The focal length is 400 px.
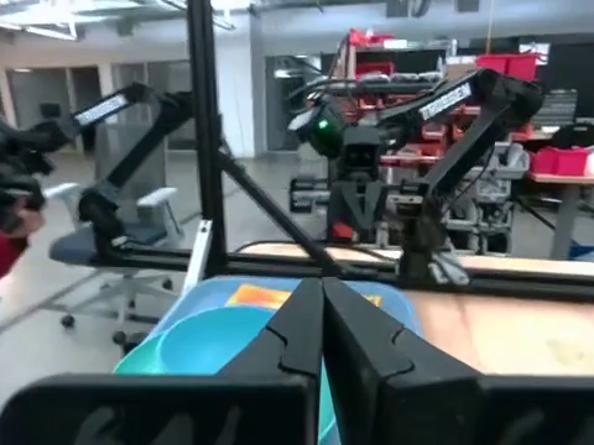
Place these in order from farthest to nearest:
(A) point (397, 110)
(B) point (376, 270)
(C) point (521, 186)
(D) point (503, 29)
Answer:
(D) point (503, 29) → (C) point (521, 186) → (B) point (376, 270) → (A) point (397, 110)

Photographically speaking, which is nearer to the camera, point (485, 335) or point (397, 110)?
point (485, 335)

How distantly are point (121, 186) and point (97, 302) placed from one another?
183.5 centimetres

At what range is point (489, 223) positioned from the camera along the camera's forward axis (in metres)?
2.155

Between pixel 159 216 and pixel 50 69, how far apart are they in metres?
3.952

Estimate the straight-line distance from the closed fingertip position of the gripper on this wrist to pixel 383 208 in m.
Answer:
0.454

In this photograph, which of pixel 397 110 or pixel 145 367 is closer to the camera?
pixel 145 367

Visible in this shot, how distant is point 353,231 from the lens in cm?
51.4

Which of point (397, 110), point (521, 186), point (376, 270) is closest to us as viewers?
point (397, 110)

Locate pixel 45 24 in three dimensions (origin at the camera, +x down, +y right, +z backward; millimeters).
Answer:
(-2399, -3042, -4666)

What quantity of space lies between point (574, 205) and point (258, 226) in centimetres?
230.7

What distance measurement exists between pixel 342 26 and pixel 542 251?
3488 mm

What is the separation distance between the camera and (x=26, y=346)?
75.05 inches

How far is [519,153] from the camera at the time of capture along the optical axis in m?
2.034

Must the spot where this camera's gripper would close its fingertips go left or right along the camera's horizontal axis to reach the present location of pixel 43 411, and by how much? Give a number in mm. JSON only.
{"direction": "left", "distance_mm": 28}

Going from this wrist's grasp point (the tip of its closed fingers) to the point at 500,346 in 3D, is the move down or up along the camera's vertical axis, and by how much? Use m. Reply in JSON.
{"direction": "down", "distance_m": 0.143}

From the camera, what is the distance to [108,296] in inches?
92.31

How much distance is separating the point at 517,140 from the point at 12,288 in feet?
10.261

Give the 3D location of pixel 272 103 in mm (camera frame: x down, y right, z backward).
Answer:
(-1541, -317, -5171)

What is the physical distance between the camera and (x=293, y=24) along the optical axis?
16.287 ft

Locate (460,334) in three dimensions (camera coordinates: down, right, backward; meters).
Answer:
(0.154, 0.225, -0.559)

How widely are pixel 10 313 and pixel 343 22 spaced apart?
460.5cm

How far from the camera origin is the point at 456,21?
4.601 metres

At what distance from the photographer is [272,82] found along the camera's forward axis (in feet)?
16.796

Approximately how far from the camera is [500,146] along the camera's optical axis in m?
2.031

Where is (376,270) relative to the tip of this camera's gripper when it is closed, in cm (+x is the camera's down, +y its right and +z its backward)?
(6.7, 13.7, -62.0)

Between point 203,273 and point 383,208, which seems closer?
point 383,208
